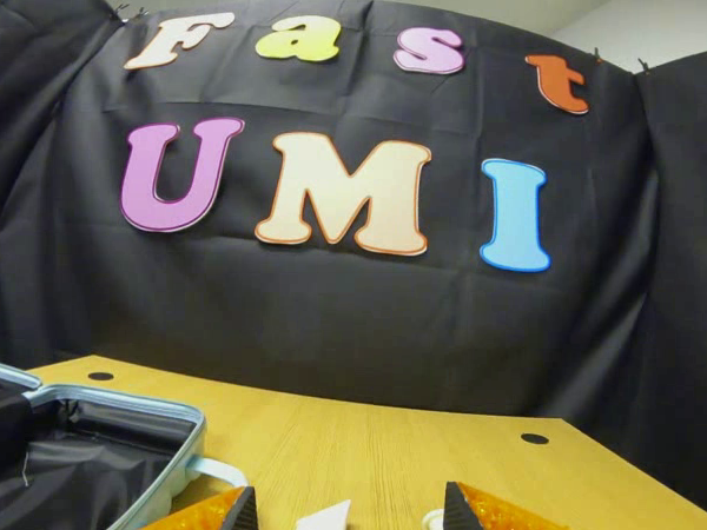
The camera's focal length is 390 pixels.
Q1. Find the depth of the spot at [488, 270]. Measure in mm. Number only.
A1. 828

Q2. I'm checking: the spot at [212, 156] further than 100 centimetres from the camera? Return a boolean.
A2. false

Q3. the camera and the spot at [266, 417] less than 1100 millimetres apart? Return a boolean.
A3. true

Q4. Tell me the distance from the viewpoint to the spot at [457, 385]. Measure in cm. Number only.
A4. 78.2

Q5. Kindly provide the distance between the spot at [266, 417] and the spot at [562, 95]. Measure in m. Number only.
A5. 1.278

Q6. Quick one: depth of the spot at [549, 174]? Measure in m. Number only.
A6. 0.882

